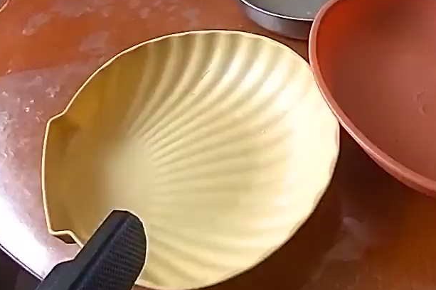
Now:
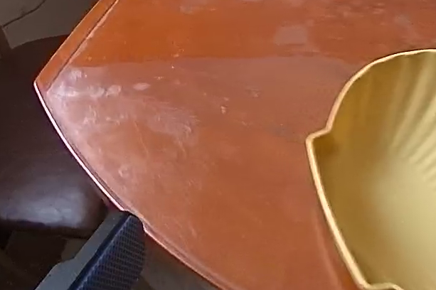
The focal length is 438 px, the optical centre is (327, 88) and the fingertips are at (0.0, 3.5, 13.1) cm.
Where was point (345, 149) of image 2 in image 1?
[85, 130]
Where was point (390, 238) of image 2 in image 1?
[107, 203]
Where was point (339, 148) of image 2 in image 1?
[80, 129]
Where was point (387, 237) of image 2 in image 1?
[105, 205]
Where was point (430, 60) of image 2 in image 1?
[175, 43]
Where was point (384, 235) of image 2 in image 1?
[103, 203]
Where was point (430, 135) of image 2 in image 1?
[169, 112]
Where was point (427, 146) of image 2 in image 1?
[163, 122]
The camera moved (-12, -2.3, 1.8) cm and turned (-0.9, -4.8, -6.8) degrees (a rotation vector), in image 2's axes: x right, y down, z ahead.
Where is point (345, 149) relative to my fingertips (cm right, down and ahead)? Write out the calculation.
Match in image 1: (85, 130)
Lens distortion: too large to triangulate
Estimated depth ≈ 19.8 cm
Right of the camera = (x - centre x) × depth / focal length = (345 - 327) × 19.8 / 438 = 0.8 cm
Down from the camera = (y - centre y) × depth / focal length = (149 - 88) × 19.8 / 438 = 2.8 cm
From the fingertips = (right, down, depth) - fingertips = (0.8, 2.8, 19.8) - (0.0, 3.5, 13.1) = (0.8, -0.7, 6.7) cm
Would the fingertips close on that exact spot? no
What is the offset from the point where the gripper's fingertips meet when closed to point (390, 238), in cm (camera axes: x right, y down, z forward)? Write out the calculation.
Match in image 1: (107, 203)
Lens distortion: too large to triangulate
Estimated depth ≈ 17.5 cm
Right of the camera ≈ 2.6 cm
Down from the camera ≈ 6.3 cm
From the fingertips = (right, down, depth) - fingertips = (2.6, 6.3, 17.5) - (0.0, 3.5, 13.1) = (2.6, 2.8, 4.4) cm
Would the fingertips close on that exact spot? no
